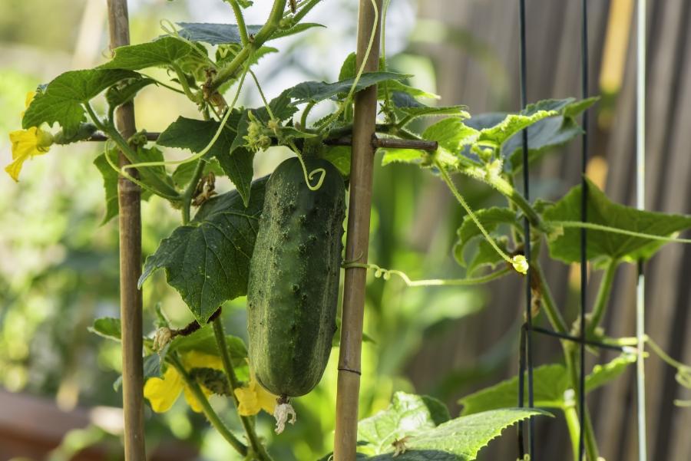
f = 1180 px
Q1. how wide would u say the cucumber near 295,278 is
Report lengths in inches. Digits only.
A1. 2.1

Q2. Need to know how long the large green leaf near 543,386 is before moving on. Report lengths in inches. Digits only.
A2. 5.7

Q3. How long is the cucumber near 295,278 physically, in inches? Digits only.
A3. 5.6

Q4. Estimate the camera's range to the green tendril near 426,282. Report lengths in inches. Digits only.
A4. 30.7

